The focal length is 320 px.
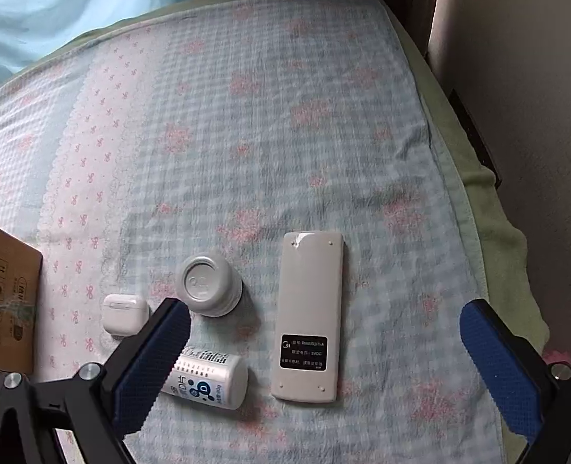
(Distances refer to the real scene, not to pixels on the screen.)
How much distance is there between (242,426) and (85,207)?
32.4 cm

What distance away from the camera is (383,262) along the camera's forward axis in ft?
0.96

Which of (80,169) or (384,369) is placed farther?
(80,169)

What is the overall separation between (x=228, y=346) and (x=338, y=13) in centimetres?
53.3

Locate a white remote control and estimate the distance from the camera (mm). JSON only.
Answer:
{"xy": [310, 314], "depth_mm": 274}

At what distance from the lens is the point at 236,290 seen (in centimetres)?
27.5

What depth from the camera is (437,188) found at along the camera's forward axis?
1.018 feet

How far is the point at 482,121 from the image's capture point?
20.47 inches

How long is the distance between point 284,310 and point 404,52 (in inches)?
15.54

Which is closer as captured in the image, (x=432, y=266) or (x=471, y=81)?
(x=432, y=266)

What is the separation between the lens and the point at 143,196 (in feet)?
1.17

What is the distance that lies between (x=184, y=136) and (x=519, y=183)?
53.6 cm

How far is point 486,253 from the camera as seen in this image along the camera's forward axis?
27.4cm

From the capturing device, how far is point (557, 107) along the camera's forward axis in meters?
0.30

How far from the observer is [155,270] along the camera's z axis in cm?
32.3

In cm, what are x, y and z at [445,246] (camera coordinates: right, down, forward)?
(15.6, 1.6, 28.5)

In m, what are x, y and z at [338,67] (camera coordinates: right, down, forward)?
(0.071, -0.229, 0.400)

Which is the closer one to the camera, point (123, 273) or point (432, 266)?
point (432, 266)
